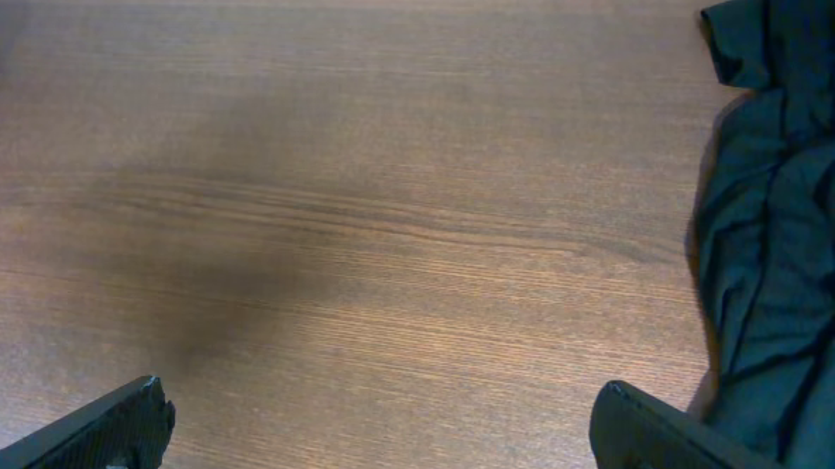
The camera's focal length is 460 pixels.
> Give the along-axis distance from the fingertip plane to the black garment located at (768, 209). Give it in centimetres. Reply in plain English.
The forward distance from the fingertips along the tool axis to the black garment located at (768, 209) is 24.0 centimetres.
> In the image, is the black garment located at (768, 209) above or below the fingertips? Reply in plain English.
In the image, the black garment located at (768, 209) is above the fingertips.
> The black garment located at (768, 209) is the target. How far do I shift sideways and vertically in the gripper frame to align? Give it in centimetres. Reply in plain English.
To center the black garment located at (768, 209) on the tool axis, the gripper moves 28.2 centimetres to the right and 4.9 centimetres down.
